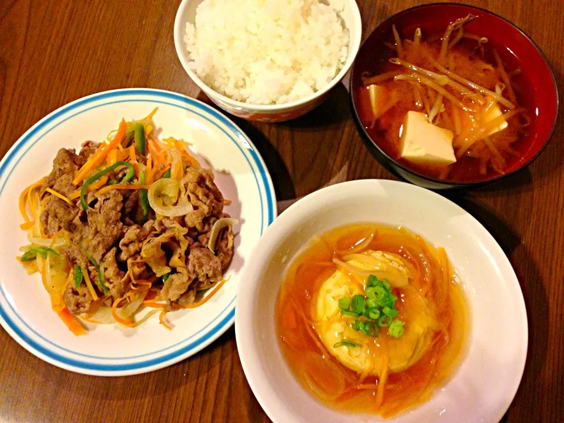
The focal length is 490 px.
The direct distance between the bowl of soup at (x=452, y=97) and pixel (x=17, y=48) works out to 31.7 centimetres.
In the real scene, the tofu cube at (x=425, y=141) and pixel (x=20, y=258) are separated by 26.7 centimetres, point to point.
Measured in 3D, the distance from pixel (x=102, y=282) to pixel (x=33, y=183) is 9.1 centimetres.
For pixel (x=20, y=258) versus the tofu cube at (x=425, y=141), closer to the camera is the tofu cube at (x=425, y=141).
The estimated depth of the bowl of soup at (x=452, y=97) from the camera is 28.1 centimetres.
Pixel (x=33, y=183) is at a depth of 33.4 centimetres.
